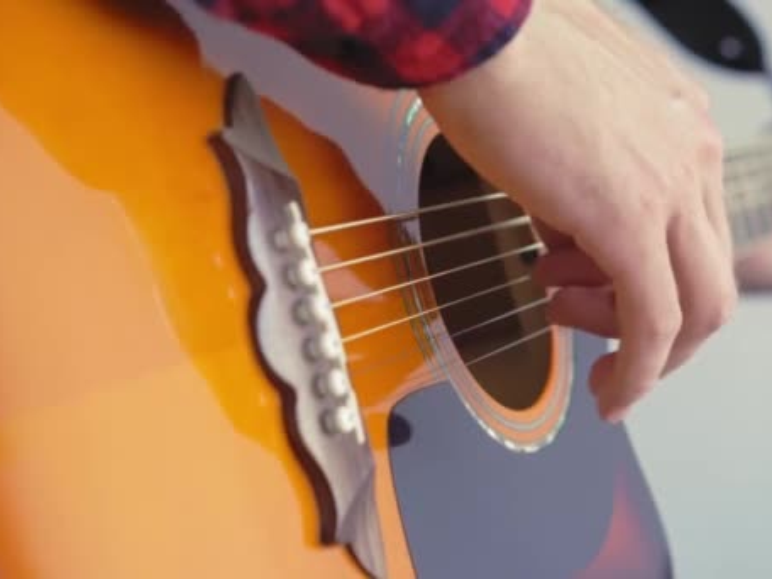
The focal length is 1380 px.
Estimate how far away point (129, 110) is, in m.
0.401
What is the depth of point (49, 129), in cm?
38.8
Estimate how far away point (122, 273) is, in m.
0.391
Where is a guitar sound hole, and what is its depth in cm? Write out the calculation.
Pixel: (464, 283)
Endpoints: (437, 137), (525, 405)
Span in pixels = sqrt((525 - 437)**2 + (405 - 137)**2) = 282 px
Real span ~ 10.0 cm
Distance = focal length * real span / span in pixels = 1380 * 10.0 / 282 = 48.9 cm
